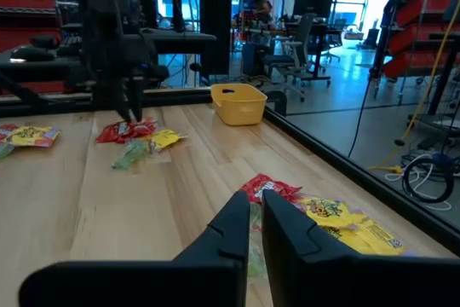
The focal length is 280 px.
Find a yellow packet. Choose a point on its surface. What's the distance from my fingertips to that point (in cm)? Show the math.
Where the fingertips would meet: at (249, 202), depth: about 10.9 cm
Yellow packet: at (28, 136), depth: about 48.7 cm
Forward = object depth - fingertip depth = 48.7 - 10.9 = 37.8 cm
Right of the fingertips: about -35.3 cm
Down from the fingertips: about -5.2 cm
Straight-line distance = sqrt(forward^2 + right^2 + down^2) = sqrt(37.8^2 + (-35.3)^2 + (-5.2)^2) = 52.0 cm
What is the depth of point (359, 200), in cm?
37.8
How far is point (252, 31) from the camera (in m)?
4.434
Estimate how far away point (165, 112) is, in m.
0.686
